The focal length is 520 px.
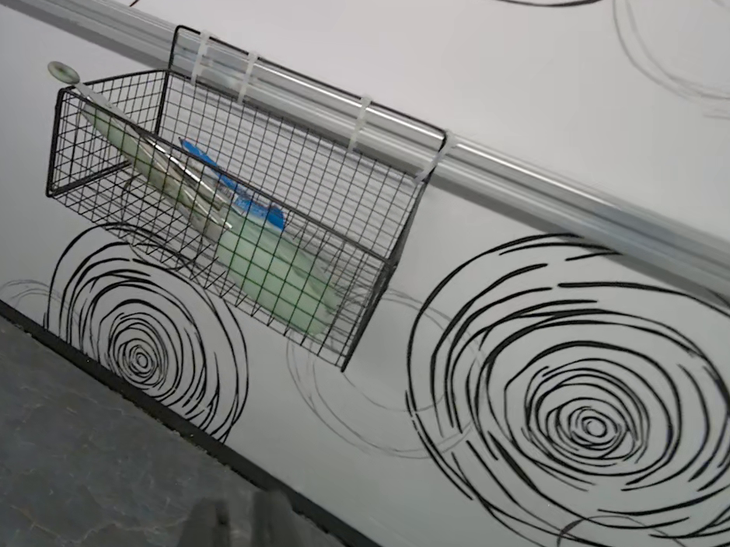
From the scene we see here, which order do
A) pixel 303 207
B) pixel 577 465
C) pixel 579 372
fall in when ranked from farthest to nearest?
pixel 577 465 → pixel 579 372 → pixel 303 207

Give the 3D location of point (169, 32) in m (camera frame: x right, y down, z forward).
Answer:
(-0.182, -0.212, 0.444)

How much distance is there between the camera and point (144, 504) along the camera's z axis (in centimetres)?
53.6

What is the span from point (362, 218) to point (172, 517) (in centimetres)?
35.6

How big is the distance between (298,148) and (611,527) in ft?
1.466

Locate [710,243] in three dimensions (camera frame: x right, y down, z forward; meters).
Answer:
(0.235, -0.024, 0.442)

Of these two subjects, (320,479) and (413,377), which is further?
(320,479)

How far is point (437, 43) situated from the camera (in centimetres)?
44.2

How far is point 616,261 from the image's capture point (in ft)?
1.619

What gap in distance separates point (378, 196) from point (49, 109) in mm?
425

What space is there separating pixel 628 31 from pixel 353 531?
53.9 centimetres

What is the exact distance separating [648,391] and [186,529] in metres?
0.517

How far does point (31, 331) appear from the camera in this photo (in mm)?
656

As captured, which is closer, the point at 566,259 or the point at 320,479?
the point at 566,259

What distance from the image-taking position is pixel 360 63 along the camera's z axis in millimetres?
459

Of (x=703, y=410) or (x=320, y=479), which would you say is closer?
(x=703, y=410)

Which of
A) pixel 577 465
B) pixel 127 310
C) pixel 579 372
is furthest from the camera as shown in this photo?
pixel 127 310

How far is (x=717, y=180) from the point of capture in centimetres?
44.5

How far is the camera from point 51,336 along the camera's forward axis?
665 millimetres

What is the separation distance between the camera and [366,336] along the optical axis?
0.578 meters

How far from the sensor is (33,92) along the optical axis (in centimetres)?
55.8

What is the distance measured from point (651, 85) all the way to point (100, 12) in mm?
470

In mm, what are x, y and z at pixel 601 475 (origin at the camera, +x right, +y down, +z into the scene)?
(206, 170, 570)
